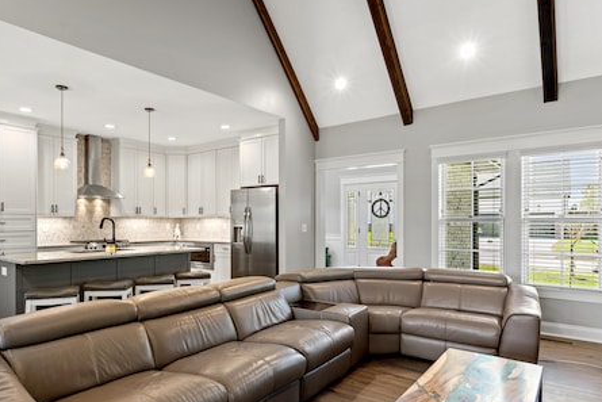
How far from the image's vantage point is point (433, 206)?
5.70 m

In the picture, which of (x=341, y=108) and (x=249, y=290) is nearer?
(x=249, y=290)

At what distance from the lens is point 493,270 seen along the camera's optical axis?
537 centimetres

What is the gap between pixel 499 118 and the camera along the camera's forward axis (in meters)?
5.37

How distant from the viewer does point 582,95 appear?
4923mm

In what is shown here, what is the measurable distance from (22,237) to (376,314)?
486cm

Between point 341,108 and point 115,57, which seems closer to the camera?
point 115,57

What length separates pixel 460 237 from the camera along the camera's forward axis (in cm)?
557

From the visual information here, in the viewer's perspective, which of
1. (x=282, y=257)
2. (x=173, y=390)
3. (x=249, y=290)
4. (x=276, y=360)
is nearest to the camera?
(x=173, y=390)

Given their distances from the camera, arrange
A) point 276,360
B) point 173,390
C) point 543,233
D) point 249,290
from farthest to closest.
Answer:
point 543,233 > point 249,290 > point 276,360 > point 173,390

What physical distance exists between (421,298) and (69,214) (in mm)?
5334

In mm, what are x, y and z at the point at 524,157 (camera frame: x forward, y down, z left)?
(5218, -489, -2589)

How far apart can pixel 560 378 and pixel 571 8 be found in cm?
350

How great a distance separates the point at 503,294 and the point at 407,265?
1753mm

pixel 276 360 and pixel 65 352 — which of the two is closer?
pixel 65 352

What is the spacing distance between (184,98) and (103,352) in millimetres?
3453

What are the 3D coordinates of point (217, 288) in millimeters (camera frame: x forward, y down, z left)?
(3125, 691, 663)

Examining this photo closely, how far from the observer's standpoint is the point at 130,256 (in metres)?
4.58

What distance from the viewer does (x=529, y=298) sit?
390 cm

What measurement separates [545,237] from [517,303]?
1732 millimetres

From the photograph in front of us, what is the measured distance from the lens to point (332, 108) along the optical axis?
6340 mm

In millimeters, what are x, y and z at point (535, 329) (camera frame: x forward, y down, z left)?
(3407, 1022, -1821)

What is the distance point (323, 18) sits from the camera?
529 centimetres
